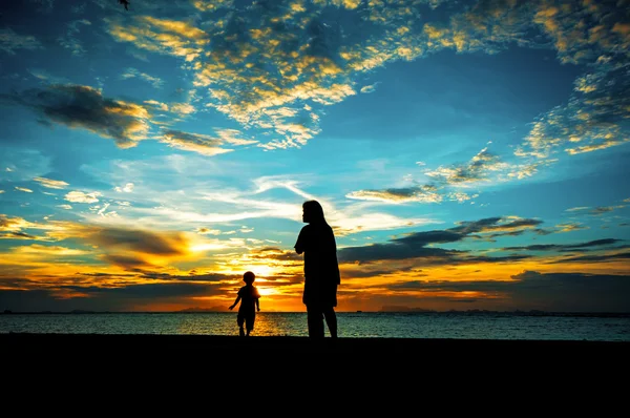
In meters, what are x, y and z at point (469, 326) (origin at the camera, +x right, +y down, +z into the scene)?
(28.90, 21.84, 76.62)

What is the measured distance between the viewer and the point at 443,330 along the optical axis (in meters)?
58.5

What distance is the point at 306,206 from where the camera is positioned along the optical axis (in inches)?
277

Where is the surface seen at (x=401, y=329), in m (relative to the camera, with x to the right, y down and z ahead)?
(13.07, 18.14, 61.97)

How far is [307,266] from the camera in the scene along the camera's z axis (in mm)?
6973

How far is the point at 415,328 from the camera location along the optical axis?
6544cm

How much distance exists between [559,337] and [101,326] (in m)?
65.3

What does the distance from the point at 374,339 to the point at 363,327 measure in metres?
60.7

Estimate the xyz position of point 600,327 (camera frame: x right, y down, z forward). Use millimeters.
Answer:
(47547, 19702, 68500)

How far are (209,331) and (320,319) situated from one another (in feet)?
164

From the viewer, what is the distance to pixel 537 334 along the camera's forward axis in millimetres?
46312

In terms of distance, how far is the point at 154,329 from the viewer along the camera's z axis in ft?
191

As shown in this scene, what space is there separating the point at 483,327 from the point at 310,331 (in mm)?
72470

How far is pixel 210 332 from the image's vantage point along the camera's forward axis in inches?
1938

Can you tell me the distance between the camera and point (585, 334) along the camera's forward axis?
46.3m

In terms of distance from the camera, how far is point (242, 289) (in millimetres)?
13898

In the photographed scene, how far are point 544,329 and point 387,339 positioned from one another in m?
59.8
